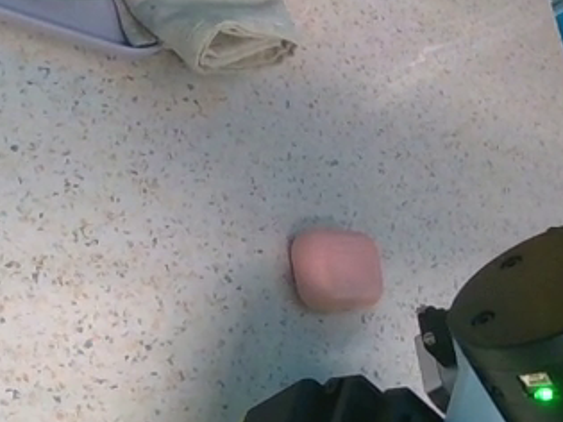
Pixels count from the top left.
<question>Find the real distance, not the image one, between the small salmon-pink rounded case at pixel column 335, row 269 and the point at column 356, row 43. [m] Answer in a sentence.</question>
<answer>The distance of the small salmon-pink rounded case at pixel column 335, row 269 from the point at column 356, row 43 is about 0.190 m.</answer>
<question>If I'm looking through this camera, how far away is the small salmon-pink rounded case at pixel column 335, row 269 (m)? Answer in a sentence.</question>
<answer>The camera sees the small salmon-pink rounded case at pixel column 335, row 269 at a depth of 0.376 m.</answer>
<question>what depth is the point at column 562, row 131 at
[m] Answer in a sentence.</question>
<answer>The point at column 562, row 131 appears at a camera distance of 0.674 m.</answer>
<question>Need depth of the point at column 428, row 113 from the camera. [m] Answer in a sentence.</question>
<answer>The camera is separated from the point at column 428, row 113 by 0.525 m.</answer>
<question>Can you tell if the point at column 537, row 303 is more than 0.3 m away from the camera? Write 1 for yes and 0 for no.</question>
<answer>0</answer>
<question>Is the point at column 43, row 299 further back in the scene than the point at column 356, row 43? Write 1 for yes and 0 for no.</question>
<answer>0</answer>
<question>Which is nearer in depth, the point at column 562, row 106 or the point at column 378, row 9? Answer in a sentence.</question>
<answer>Between the point at column 378, row 9 and the point at column 562, row 106, the nearer to the camera turns out to be the point at column 378, row 9.</answer>
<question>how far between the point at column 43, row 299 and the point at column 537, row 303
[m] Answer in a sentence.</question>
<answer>As the crow flies, the point at column 43, row 299 to the point at column 537, row 303 is 0.194 m.</answer>
